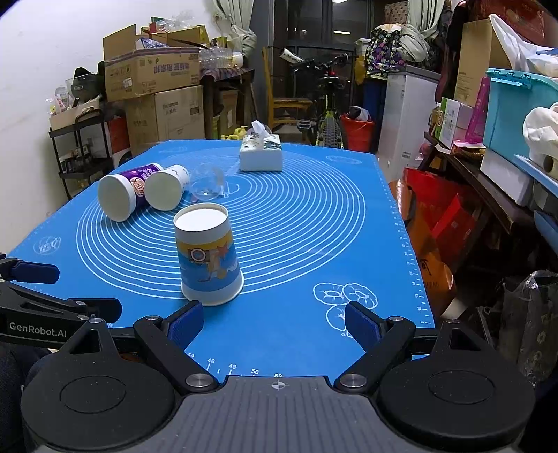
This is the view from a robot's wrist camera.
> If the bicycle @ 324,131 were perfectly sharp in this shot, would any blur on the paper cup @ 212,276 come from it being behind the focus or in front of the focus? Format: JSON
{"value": "in front of the focus"}
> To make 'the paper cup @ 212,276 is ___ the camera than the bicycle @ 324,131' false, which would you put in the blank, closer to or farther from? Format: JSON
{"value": "farther from"}
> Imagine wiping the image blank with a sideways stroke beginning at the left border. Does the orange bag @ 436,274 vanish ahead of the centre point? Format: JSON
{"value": "no"}
